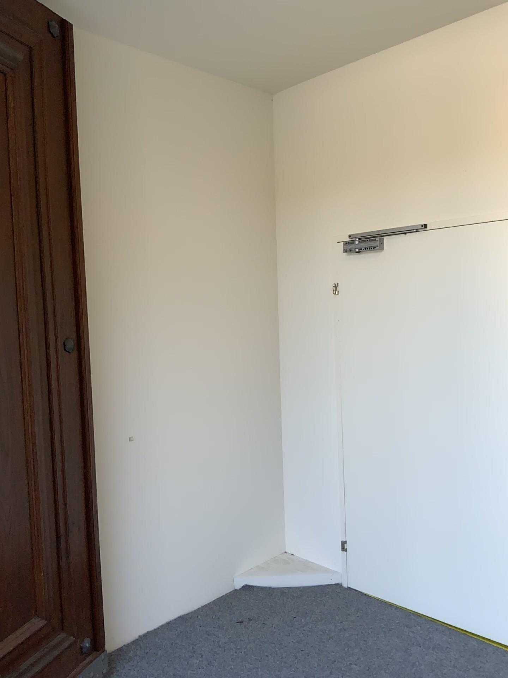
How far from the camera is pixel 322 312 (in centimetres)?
331

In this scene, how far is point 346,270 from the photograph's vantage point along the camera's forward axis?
3178 millimetres

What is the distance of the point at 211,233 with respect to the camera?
10.6ft

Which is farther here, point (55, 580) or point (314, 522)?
point (314, 522)

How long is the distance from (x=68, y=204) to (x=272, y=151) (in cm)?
158

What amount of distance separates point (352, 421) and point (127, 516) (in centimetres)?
132

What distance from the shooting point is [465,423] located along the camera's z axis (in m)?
2.73

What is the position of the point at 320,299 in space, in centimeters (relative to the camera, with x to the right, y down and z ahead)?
(39, -19, 332)

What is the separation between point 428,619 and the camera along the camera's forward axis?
293 centimetres

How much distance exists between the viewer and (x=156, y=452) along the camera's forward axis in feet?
9.69

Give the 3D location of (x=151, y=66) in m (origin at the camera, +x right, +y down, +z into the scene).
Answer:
(-0.52, -1.36, 2.89)

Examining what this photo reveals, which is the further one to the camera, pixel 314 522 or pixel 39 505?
pixel 314 522

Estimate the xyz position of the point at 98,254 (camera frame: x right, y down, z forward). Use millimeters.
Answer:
(-740, -369, 2699)

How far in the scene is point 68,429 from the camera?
230 centimetres

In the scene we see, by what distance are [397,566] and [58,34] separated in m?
3.04

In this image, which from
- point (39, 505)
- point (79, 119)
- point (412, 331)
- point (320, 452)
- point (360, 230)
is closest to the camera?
point (39, 505)

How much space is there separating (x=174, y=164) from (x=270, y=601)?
8.04 feet

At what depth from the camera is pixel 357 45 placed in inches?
113

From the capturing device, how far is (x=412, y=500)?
296cm

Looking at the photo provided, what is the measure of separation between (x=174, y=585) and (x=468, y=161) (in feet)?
8.58

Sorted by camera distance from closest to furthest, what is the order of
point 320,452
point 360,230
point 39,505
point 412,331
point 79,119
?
1. point 39,505
2. point 79,119
3. point 412,331
4. point 360,230
5. point 320,452

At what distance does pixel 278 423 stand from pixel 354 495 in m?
0.65

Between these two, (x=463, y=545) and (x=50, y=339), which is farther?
(x=463, y=545)
